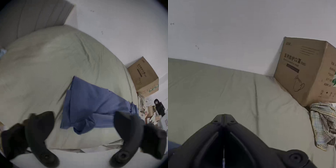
Query: What's the camera depth reading for point (x=312, y=102)?
Result: 74.8 cm
Query: Depth estimate for the big brown cardboard box at (x=311, y=72), please.
Result: 71.5 cm
Query: Determine whether point (x=207, y=135) is positioned farther from the camera than point (x=245, y=11). True or false?
Result: False
Query: Which one is closer to the lens, point (x=179, y=73) or point (x=250, y=24), in this image?
Result: Point (x=179, y=73)
Query: For the log: distance between the big brown cardboard box at (x=311, y=72) and point (x=270, y=84)?
Result: 39.3 cm
Query: Given 150 cm, is point (x=264, y=31) nearer the camera than that? True or false?
Result: True
